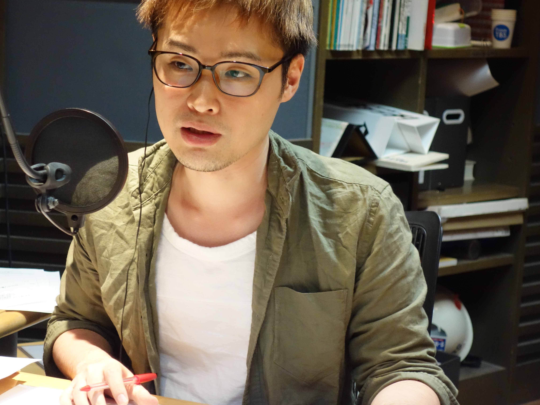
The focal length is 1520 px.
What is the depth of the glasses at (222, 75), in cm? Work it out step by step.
Opposite edges: (148, 52), (287, 60)
Physical size: about 15.6 cm
Size in pixels = sqrt((287 - 148)^2 + (60 - 52)^2) = 139 px
Distance = focal length * physical size / size in pixels = 1520 * 15.6 / 139 = 170.6 cm
